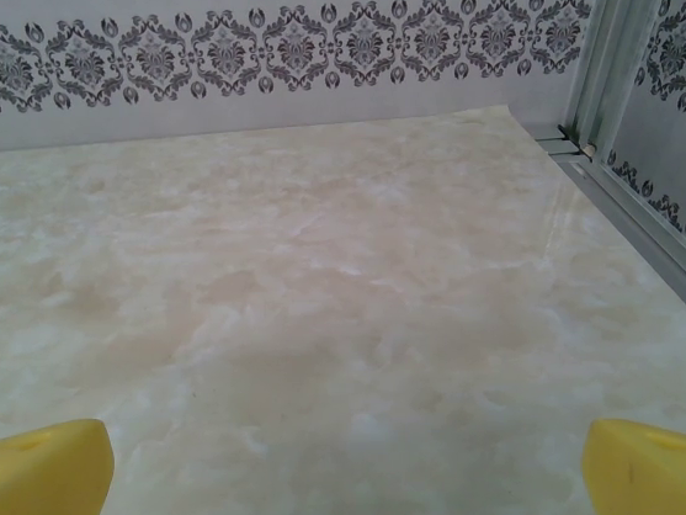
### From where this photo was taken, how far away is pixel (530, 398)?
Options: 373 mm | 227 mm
227 mm

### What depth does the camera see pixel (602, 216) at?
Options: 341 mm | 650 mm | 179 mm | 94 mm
341 mm

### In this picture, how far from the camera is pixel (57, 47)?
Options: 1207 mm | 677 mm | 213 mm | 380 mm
380 mm

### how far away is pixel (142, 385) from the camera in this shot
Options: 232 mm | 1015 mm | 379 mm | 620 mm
232 mm

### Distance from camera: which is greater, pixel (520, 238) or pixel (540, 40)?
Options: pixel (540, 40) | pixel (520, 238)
pixel (540, 40)

